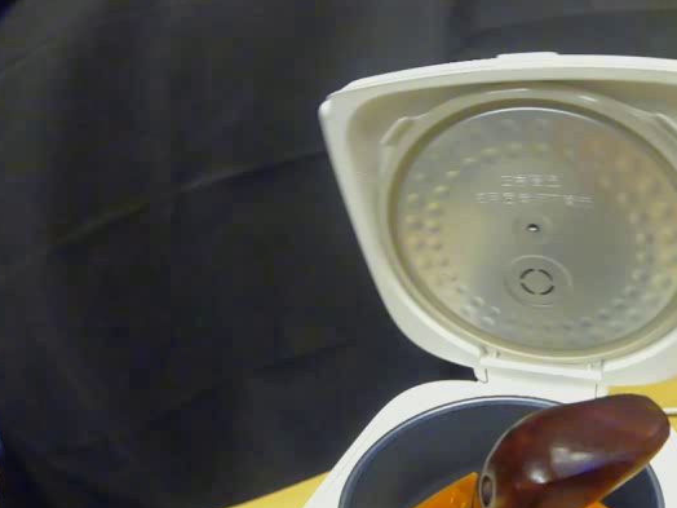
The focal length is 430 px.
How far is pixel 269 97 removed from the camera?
62.9cm

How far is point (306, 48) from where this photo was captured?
612mm

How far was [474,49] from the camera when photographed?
0.626 metres

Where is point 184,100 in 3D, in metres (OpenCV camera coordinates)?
(-0.275, -0.277, 0.598)

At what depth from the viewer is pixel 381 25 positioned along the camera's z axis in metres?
0.622

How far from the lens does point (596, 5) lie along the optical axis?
42.3 centimetres

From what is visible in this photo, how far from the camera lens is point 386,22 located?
62.1 cm

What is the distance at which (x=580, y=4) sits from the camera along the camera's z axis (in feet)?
1.451

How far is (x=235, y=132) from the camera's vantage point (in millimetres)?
636

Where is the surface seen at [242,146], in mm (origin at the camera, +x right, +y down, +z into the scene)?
(-169, -194, 646)

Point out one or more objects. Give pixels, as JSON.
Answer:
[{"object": "dark wooden spoon", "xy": [567, 456]}, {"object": "white rice cooker", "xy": [372, 451]}]
